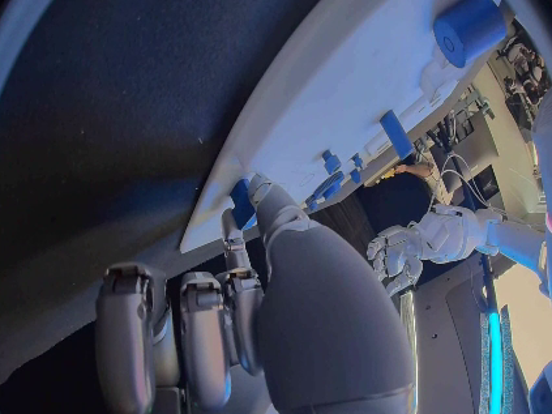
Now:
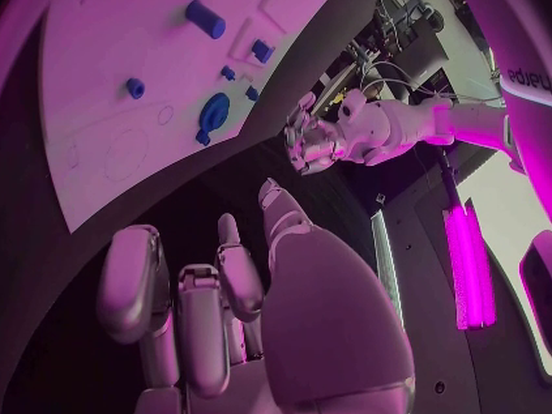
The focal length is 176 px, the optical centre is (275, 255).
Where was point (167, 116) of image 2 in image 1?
[306, 183]
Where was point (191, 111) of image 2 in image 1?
[319, 183]
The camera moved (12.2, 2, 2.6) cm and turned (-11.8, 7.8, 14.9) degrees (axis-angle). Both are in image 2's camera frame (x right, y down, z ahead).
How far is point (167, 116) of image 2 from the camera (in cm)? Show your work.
Same point in image 1: (306, 183)
Lens distortion: too large to triangulate
Depth ≈ 17.2 cm
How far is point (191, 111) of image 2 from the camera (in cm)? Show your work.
Same point in image 1: (319, 183)
Lens distortion: too large to triangulate
Depth ≈ 20.3 cm
